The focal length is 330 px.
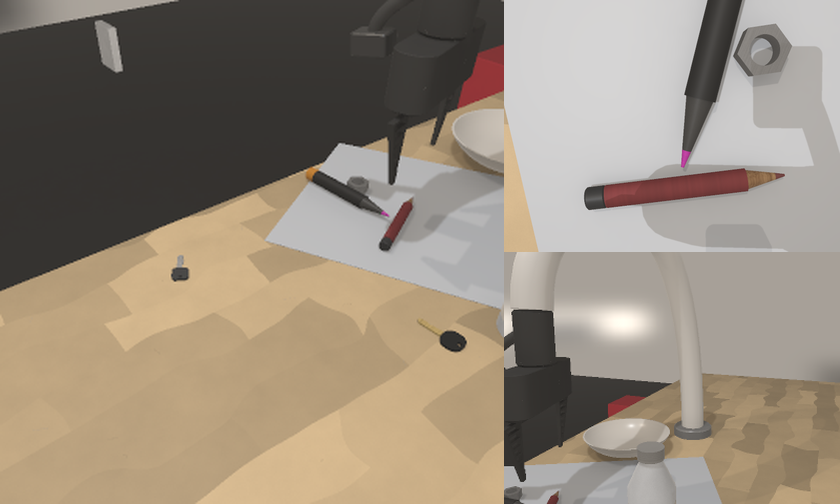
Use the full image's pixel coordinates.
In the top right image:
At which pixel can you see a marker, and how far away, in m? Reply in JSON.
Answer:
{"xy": [676, 188], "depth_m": 0.187}

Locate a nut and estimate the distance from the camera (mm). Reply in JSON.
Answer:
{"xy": [776, 45], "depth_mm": 182}

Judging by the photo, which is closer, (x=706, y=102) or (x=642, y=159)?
(x=706, y=102)

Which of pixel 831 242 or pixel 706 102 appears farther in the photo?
pixel 831 242

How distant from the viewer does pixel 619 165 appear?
7.85 inches

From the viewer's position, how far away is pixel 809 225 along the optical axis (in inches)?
8.00

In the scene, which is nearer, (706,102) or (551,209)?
(706,102)

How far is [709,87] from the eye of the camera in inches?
6.92

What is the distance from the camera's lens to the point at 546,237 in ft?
0.67

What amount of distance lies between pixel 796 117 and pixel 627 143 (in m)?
0.10

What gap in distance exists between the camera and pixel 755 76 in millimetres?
193

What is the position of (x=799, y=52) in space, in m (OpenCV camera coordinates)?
(0.074, -0.042, 0.191)

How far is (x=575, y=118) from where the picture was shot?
196 millimetres

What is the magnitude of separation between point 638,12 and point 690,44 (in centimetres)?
3.4

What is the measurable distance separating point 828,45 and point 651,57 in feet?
0.34

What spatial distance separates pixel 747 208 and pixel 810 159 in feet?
0.16

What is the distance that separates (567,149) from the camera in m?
0.20

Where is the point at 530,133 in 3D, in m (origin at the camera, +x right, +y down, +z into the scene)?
(-0.084, 0.005, 0.197)

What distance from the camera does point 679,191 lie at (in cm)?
18.7
